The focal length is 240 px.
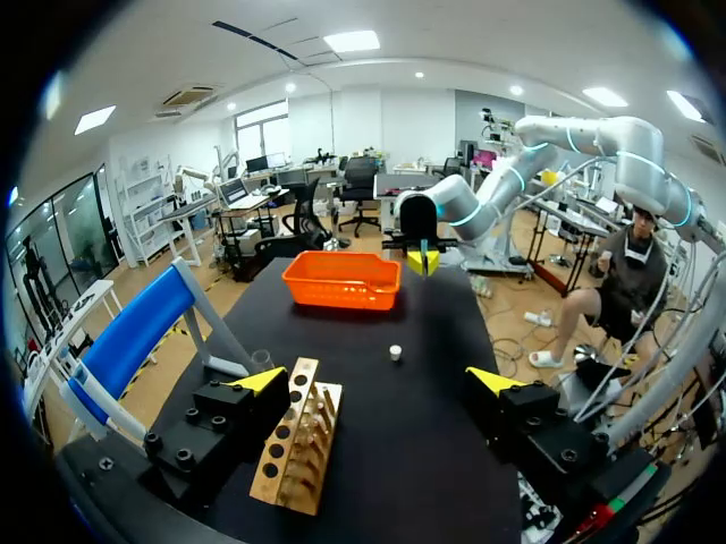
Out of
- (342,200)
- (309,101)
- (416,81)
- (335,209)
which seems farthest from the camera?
(309,101)

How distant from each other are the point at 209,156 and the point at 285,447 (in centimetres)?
635.7

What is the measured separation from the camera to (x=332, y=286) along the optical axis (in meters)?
0.564

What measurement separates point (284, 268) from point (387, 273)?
1.221ft

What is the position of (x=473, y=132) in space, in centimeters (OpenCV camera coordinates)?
(210.7, -326.2, 411.2)

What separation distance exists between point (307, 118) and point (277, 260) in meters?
5.162

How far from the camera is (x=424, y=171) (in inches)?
129.29

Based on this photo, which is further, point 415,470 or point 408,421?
point 408,421

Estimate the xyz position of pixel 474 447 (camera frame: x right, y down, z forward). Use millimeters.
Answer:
(161, 265, 300)

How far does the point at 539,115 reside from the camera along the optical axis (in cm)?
352.5

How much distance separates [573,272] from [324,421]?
7.880ft

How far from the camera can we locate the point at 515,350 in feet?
4.526

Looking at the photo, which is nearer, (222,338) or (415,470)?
(415,470)

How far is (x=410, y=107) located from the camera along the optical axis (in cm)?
397.8

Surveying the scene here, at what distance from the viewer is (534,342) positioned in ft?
4.637

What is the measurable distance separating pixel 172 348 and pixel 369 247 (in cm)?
225.5

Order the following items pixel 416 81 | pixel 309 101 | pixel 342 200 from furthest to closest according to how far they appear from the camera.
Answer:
pixel 309 101, pixel 416 81, pixel 342 200

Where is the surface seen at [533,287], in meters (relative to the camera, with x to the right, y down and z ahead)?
(1.535, 0.034, 1.979)

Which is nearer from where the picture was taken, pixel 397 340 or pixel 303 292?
pixel 397 340

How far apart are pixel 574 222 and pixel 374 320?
196.8cm

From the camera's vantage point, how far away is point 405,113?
13.359 feet

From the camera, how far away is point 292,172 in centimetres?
482.8

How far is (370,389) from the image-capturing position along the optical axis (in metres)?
0.413
